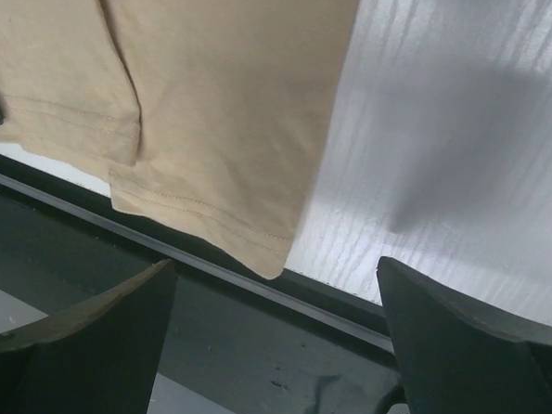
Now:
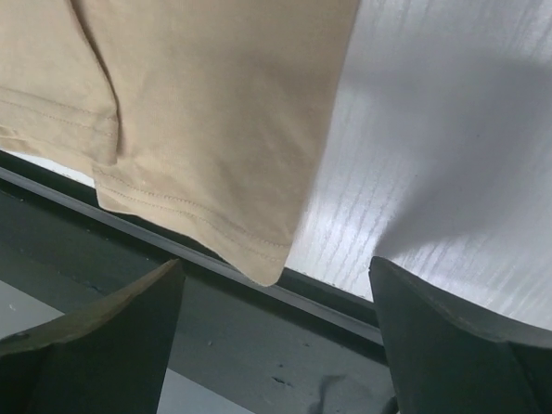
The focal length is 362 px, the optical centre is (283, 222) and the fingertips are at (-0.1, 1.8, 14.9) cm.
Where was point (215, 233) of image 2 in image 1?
[223, 230]
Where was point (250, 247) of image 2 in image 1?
[255, 241]
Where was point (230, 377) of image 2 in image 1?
[228, 383]
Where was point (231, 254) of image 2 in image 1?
[237, 249]
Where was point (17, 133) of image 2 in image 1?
[42, 140]
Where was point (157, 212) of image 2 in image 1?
[168, 212]
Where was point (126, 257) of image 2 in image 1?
[133, 262]
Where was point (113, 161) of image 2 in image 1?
[133, 162]
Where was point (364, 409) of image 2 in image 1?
[358, 410]
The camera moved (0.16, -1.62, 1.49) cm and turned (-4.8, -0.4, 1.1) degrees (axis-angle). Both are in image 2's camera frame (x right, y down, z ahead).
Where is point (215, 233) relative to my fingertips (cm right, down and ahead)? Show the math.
Match in image 1: (223, 230)
Lens distortion: small
With the camera's turn undone = (223, 230) rotated by (4.8, 0.4, -1.1) degrees = (225, 201)
Shift in y = 201 - 233 = -32 px
Pixels from centre = 201 - 222 = -21 px
Depth = (focal length × move down - pixels from centre × move ahead) / shift = (362 × (-1.62) - (-21) × 1.49) / (-32) = (-586.44 - (-31.29)) / (-32) = -555.15 / (-32) = 17.3 cm
Right of the camera = (x - centre x) × depth / focal length = (215 - 283) × 17.3 / 362 = -3.2 cm
Down from the camera = (y - centre y) × depth / focal length = (233 - 222) × 17.3 / 362 = 0.5 cm
Offset = (right, down, depth) - fingertips = (-3.2, 0.5, 17.3) - (-0.1, 1.8, 14.9) = (-3.1, -1.3, 2.4) cm
Is that point where the fingertips would close? no
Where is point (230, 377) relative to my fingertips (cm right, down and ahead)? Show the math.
Match in image 1: (228, 383)
Lens distortion: small
With the camera's turn undone = (228, 383) rotated by (4.8, 0.4, -1.1) degrees = (235, 349)
Shift in y = 349 - 377 = -28 px
Pixels from centre = 349 - 222 = 127 px
Depth = (focal length × move down - pixels from centre × move ahead) / shift = (362 × (-1.62) - 127 × 1.49) / (-28) = (-586.44 - 189.23) / (-28) = -775.67 / (-28) = 27.7 cm
Right of the camera = (x - centre x) × depth / focal length = (230 - 283) × 27.7 / 362 = -4.1 cm
Down from the camera = (y - centre y) × depth / focal length = (377 - 222) × 27.7 / 362 = 11.9 cm
Offset = (right, down, depth) - fingertips = (-4.1, 11.9, 27.7) - (-0.1, 1.8, 14.9) = (-4.0, 10.1, 12.8) cm
Is that point where the fingertips would close? no
